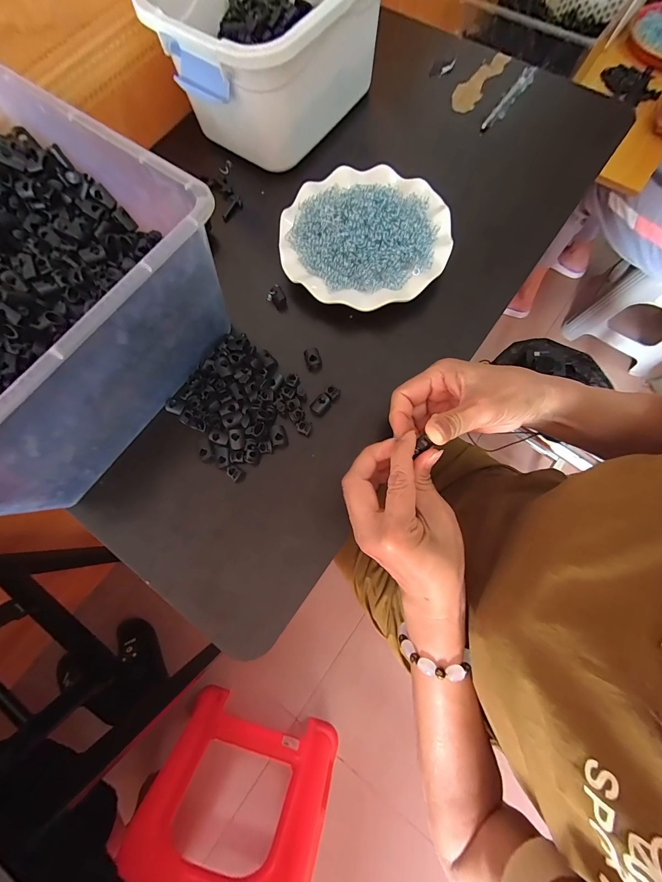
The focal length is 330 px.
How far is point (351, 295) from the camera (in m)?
0.36
